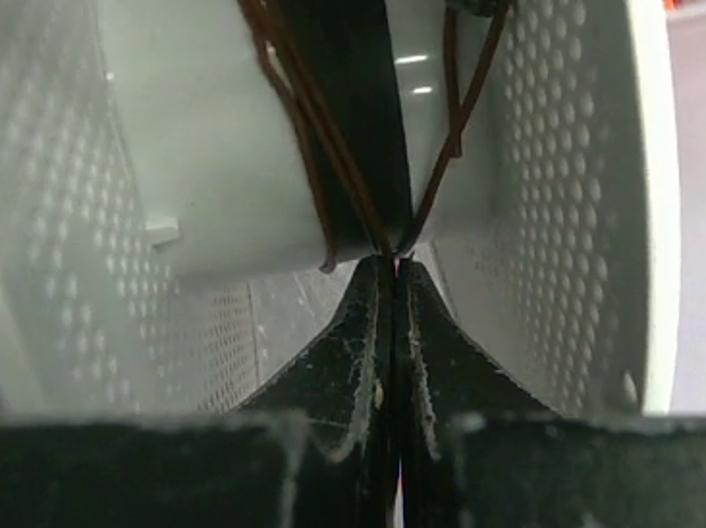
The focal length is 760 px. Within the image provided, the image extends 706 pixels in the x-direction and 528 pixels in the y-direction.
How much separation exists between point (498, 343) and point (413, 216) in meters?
0.038

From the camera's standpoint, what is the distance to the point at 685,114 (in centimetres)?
59.7

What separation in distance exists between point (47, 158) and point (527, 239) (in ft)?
0.238

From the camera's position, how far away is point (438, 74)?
12.5 cm

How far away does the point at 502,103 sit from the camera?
0.118m

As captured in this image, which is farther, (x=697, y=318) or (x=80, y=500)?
(x=697, y=318)

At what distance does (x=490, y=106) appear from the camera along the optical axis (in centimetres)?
12.3

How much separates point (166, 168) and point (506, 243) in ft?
0.200

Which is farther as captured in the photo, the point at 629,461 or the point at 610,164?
the point at 610,164

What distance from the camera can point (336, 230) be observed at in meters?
0.137

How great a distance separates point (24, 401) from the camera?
0.088 m

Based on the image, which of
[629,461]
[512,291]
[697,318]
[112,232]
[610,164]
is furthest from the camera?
[697,318]

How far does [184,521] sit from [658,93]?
2.31 inches

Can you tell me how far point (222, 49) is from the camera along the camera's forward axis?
12.3 cm

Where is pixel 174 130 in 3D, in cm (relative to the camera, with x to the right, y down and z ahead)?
(-2.9, -2.2, 12.5)

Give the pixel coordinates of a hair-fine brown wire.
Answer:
(296, 91)

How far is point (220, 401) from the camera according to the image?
16.0 centimetres

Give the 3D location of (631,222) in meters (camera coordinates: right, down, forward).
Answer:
(0.030, -0.004, 0.080)

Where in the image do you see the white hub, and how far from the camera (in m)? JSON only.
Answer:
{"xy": [203, 132], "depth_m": 0.126}
